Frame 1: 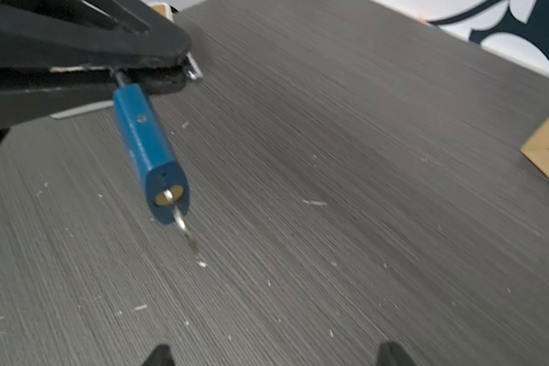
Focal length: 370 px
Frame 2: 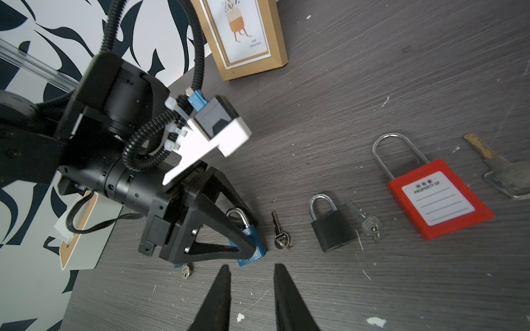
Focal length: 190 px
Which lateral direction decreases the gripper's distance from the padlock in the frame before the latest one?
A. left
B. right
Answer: A. left
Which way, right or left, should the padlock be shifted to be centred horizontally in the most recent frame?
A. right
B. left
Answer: B. left
